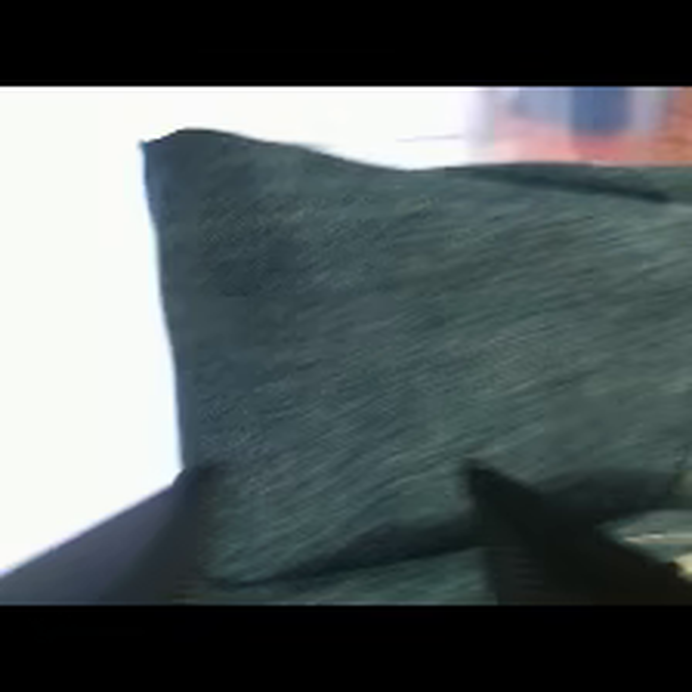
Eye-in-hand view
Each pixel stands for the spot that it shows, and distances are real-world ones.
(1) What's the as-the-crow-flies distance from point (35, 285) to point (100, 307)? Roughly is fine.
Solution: 2 centimeters.
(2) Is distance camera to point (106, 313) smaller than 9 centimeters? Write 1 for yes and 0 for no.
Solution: 0
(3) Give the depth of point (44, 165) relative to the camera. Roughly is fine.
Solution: 20 centimeters.
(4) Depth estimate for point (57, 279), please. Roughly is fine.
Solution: 21 centimeters.
